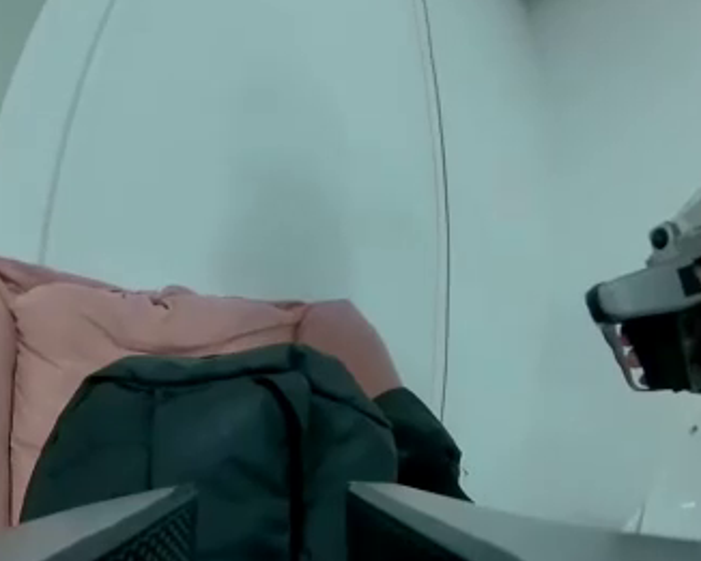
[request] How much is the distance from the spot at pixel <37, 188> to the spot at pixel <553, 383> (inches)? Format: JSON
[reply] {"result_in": 60.6}
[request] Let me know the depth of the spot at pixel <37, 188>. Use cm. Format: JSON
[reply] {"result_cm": 29.2}
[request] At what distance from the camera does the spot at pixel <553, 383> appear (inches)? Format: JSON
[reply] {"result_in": 45.4}
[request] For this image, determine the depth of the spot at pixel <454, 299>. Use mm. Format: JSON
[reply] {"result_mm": 801}
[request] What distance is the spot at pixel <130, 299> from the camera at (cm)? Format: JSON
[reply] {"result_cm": 33.0}
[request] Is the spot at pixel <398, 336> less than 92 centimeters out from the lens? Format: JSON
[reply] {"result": true}
